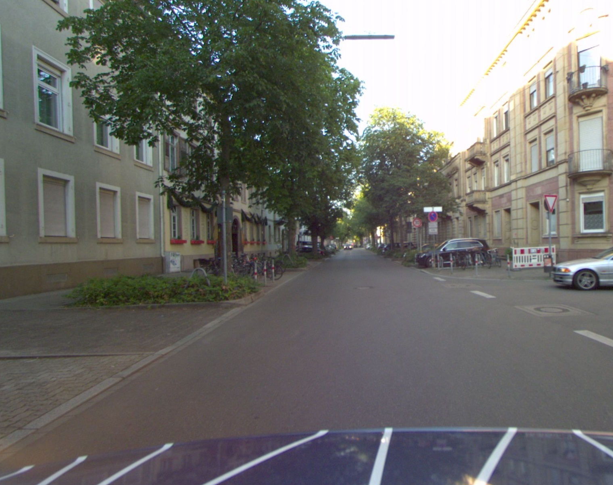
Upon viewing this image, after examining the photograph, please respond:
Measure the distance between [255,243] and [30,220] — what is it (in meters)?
24.9

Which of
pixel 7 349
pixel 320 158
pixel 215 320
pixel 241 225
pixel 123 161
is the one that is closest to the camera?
pixel 7 349

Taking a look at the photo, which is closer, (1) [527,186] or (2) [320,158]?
(2) [320,158]

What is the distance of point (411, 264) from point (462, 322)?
16.9 meters

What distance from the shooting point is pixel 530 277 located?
13802 millimetres

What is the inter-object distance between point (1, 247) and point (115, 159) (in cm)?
606

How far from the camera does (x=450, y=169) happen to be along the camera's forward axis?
35669 mm

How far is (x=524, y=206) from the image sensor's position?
19.4m

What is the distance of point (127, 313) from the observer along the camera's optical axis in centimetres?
1005

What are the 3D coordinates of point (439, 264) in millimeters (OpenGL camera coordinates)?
(6951, -1126, -17861)

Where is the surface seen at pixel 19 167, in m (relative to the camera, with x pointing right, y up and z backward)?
(-7.86, 2.14, -12.72)

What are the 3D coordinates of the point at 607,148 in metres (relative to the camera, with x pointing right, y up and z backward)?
(12.94, 4.07, -13.27)

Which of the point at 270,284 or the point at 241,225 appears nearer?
the point at 270,284

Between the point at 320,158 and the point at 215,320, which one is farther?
the point at 320,158

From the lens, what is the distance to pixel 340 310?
9.00 meters

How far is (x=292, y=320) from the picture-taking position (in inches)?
328

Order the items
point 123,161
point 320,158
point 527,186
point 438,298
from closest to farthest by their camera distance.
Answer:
1. point 438,298
2. point 320,158
3. point 123,161
4. point 527,186

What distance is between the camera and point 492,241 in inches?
969

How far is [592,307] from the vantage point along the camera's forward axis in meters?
7.29

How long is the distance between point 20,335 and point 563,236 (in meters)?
18.9

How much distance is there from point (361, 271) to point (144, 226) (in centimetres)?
1110

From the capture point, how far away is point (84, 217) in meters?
15.2

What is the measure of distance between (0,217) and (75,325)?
16.4 ft
